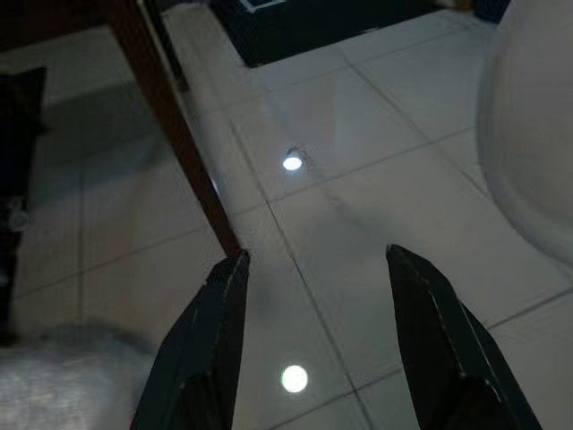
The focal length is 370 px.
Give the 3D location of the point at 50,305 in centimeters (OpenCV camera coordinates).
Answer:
(-62.5, 24.2, 94.3)

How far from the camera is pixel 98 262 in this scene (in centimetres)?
101.1

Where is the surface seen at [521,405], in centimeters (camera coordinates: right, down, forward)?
(3.9, 3.3, 6.2)

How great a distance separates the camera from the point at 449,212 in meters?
0.93

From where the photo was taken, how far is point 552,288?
31.61 inches

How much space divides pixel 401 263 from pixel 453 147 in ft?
3.57

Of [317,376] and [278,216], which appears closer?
[317,376]

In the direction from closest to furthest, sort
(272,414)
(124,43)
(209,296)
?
1. (209,296)
2. (124,43)
3. (272,414)

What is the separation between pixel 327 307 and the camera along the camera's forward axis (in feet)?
2.76

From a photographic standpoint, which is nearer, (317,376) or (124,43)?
(124,43)

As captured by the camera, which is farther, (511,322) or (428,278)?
(511,322)

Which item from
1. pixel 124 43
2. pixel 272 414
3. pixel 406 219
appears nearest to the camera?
pixel 124 43

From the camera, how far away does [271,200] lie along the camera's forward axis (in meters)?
1.05

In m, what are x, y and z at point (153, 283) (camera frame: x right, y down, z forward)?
(-0.353, 0.182, 0.938)

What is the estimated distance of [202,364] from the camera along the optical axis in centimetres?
6.6

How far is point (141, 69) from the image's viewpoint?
0.50 meters

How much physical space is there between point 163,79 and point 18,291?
837mm

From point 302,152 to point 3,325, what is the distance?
2.968ft

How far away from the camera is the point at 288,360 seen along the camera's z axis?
2.571ft

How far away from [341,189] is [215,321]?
978mm

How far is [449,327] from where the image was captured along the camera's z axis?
73 mm

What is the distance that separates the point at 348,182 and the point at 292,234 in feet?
0.76

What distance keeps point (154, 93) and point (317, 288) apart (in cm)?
56.0
